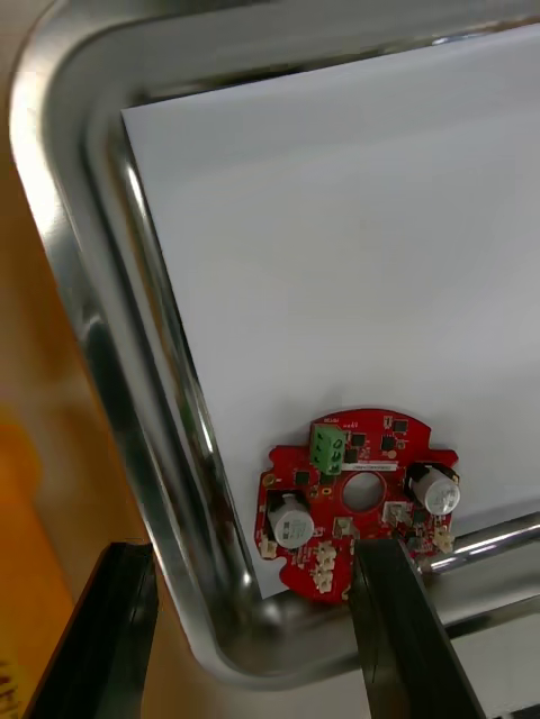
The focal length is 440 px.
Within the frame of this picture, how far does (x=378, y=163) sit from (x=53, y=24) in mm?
106

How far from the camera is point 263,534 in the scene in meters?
0.183

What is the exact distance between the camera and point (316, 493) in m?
0.185

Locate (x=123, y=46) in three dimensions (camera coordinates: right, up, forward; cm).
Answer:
(-3.6, 8.0, 11.5)

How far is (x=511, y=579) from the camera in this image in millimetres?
204

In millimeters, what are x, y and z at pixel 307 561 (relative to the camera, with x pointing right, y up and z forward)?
(21, -92, 190)

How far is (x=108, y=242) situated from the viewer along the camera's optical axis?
137 mm

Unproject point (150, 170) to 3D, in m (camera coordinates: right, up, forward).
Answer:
(-0.036, 0.059, 0.144)

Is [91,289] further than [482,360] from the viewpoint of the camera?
No

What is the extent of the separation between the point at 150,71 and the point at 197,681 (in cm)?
26.5

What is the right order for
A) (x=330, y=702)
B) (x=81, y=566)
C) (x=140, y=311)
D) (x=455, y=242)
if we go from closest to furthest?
1. (x=140, y=311)
2. (x=455, y=242)
3. (x=81, y=566)
4. (x=330, y=702)

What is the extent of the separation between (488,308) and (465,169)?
5.6 cm

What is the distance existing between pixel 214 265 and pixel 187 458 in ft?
0.240

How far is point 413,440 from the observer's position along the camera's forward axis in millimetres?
191

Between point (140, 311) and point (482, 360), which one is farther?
point (482, 360)

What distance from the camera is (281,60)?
0.137 meters

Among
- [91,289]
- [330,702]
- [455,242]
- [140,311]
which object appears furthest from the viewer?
[330,702]

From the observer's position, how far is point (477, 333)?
0.182 meters

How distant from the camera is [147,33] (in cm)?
11.3

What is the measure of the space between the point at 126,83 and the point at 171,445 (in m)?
0.117

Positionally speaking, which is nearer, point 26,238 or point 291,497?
point 26,238

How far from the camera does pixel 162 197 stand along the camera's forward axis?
148mm

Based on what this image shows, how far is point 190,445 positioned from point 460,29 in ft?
0.565
